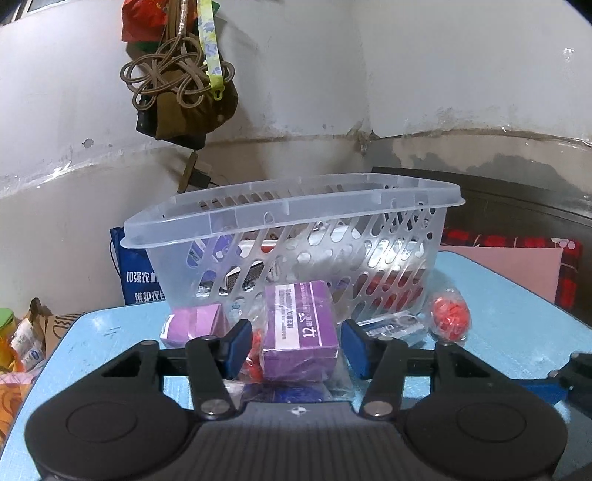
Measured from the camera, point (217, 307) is 7 inches away.
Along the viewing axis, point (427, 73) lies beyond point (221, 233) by 28 inches.
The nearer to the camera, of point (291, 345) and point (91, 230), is point (291, 345).
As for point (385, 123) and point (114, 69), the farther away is point (385, 123).
